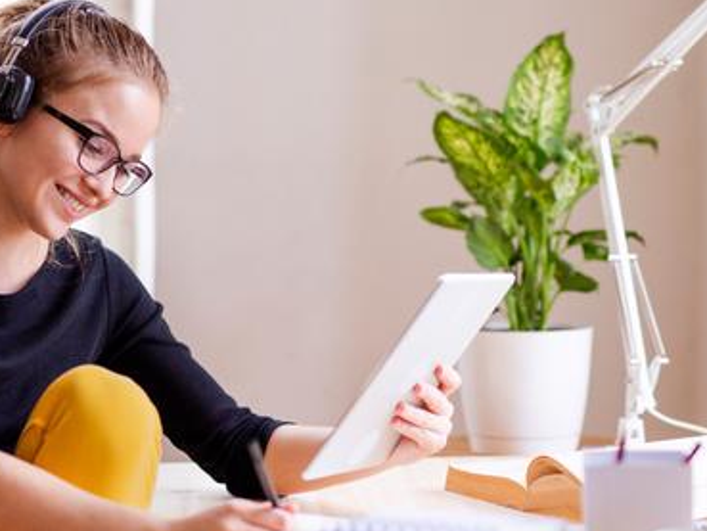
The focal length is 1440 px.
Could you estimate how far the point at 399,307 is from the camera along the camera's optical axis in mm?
2498

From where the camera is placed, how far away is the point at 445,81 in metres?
2.50

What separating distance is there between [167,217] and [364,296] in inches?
14.5

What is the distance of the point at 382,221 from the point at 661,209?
1.58ft

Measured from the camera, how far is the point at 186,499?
1543mm

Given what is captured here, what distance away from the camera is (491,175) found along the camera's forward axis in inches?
81.3

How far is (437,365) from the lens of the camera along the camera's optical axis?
1.40m

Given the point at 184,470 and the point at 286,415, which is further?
the point at 286,415

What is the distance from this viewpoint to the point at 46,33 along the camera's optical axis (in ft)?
4.85

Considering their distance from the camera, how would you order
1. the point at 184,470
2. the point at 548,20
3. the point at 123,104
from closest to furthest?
the point at 123,104 → the point at 184,470 → the point at 548,20

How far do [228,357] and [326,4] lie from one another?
64 cm

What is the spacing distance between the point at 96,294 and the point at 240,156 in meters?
0.87

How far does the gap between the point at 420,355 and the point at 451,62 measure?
126 cm

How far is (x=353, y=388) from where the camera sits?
2525 millimetres

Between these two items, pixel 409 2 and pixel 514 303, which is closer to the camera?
pixel 514 303

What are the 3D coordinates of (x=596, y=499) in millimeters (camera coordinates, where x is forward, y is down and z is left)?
(946, 152, -159)

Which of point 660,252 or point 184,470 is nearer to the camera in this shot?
point 184,470

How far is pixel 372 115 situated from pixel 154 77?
1001 mm

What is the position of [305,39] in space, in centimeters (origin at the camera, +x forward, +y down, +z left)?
(248, -39, 8)

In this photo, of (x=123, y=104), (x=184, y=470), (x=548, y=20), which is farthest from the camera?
(x=548, y=20)

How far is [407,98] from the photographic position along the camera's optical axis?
8.18 ft

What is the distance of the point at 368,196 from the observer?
2.50 metres

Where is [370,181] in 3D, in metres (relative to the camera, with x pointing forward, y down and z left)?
(2.50, -0.15, -0.03)
